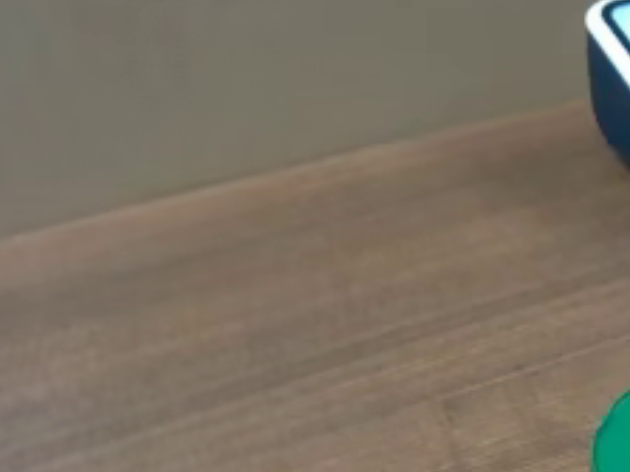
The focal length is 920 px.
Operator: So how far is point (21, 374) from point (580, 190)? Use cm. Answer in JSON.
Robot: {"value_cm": 30.5}
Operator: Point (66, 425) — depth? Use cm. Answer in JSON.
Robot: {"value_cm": 42.2}
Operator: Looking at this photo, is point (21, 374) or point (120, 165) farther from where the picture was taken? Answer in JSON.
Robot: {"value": "point (120, 165)"}
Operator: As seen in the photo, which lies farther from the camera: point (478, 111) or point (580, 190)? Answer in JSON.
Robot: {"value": "point (478, 111)"}
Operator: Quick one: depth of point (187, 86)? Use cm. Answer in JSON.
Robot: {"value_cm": 59.3}
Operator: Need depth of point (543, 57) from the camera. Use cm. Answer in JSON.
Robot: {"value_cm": 61.0}
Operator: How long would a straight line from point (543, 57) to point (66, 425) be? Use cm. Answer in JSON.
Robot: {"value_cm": 38.1}
